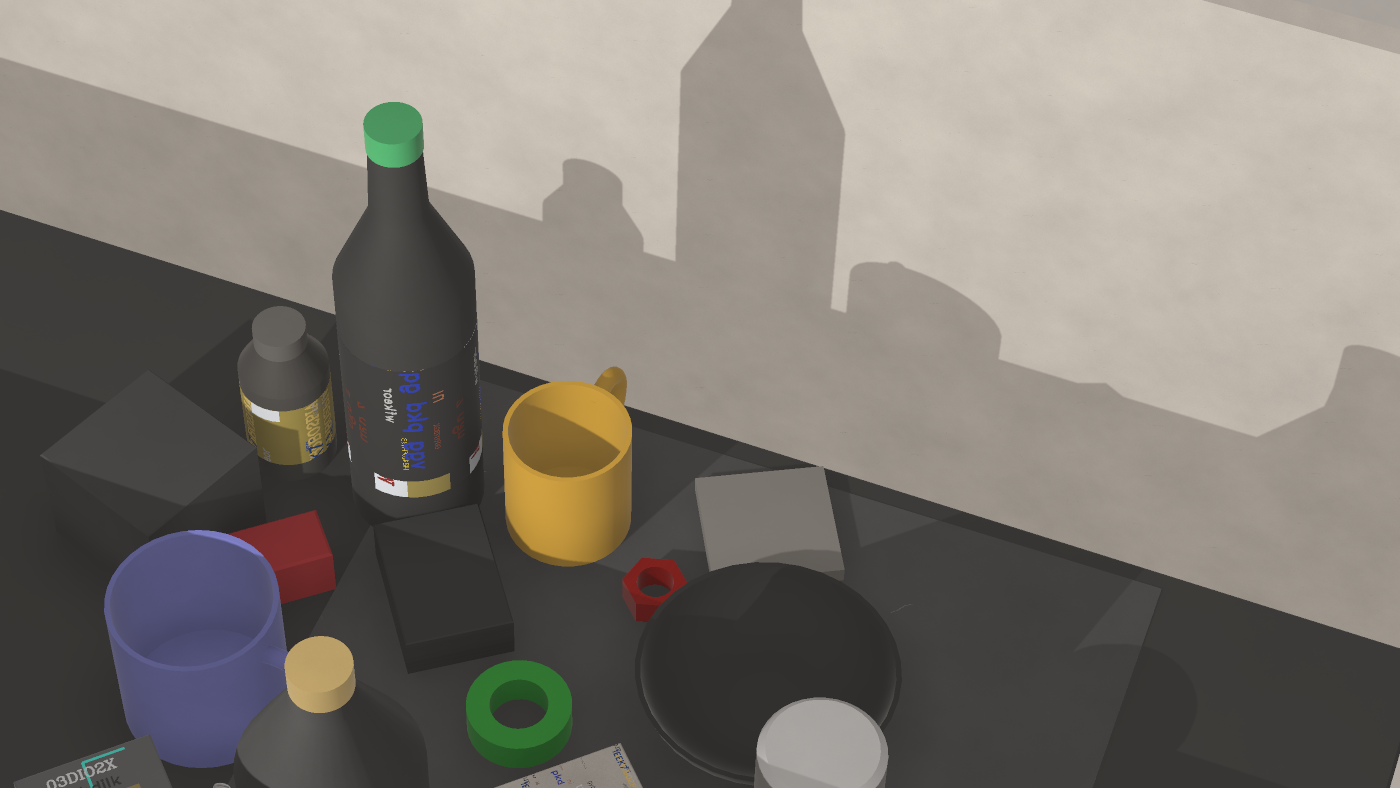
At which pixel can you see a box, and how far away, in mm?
[150, 474], 1786 mm

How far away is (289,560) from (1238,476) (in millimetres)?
691

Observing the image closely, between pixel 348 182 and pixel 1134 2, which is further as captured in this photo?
pixel 348 182

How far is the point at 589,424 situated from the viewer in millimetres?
1848

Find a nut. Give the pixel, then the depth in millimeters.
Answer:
[648,577], 1828 millimeters

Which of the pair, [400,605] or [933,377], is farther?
[933,377]

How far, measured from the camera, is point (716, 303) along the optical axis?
222.8cm

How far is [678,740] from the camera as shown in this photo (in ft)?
5.733

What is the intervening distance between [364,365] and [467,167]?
499 mm

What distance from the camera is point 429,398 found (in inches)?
69.11

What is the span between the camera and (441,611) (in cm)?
178.4

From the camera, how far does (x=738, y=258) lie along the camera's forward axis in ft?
7.168

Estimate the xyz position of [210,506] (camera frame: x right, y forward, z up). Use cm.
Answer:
(-27.1, 179.5, -6.2)

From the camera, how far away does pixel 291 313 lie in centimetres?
181.6

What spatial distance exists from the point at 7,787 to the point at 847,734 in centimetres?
46.1

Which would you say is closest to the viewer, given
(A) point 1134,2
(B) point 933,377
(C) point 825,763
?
(C) point 825,763

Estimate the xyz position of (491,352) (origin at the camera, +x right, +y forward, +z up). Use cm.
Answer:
(-15.2, 236.4, 3.0)

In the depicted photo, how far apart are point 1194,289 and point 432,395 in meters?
0.545

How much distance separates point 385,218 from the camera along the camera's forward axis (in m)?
1.675
